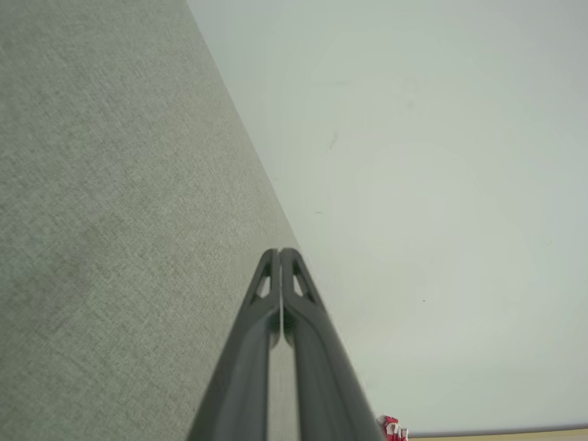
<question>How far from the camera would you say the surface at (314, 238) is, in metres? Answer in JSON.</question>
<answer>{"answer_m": 0.811}</answer>
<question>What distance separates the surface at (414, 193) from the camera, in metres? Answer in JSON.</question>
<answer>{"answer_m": 0.691}</answer>
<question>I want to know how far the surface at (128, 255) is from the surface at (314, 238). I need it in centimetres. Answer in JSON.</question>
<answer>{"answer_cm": 67.9}</answer>
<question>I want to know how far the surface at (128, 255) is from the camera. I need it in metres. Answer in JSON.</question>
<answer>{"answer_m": 0.147}</answer>
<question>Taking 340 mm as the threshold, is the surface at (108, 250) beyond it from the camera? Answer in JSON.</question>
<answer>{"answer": false}</answer>
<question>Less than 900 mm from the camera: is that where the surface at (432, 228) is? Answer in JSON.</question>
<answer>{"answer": true}</answer>
